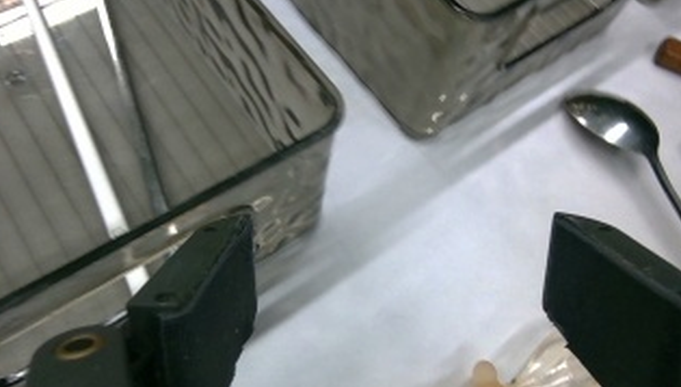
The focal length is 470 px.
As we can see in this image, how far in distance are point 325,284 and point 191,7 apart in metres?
0.13

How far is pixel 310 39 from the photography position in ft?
0.79

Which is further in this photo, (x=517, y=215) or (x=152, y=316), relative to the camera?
(x=517, y=215)

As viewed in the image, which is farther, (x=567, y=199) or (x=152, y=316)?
(x=567, y=199)

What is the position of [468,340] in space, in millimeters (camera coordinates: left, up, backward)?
(-51, -58, -181)

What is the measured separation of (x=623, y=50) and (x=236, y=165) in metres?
0.22

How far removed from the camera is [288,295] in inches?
7.20

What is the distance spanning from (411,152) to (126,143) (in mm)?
124

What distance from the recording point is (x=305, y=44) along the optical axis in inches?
9.41

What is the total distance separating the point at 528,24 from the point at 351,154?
8.9 cm

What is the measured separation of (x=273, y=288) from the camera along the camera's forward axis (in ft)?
0.60

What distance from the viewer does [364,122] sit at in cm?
22.1

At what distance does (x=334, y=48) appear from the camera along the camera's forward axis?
23.8 centimetres

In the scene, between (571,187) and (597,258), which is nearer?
(597,258)

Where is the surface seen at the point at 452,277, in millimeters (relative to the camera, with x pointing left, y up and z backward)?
(-47, -35, -192)

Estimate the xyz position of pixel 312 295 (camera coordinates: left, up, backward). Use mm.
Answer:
(11, -40, -184)

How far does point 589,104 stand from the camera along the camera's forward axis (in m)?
0.23

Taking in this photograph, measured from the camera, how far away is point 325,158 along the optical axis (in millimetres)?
142

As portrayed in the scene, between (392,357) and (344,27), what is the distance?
144 mm

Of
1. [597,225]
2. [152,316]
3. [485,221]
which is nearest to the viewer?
[152,316]

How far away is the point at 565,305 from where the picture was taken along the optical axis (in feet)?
0.30

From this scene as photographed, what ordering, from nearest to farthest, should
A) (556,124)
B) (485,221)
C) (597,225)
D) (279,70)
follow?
1. (597,225)
2. (279,70)
3. (485,221)
4. (556,124)

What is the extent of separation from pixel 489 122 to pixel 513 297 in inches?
3.41
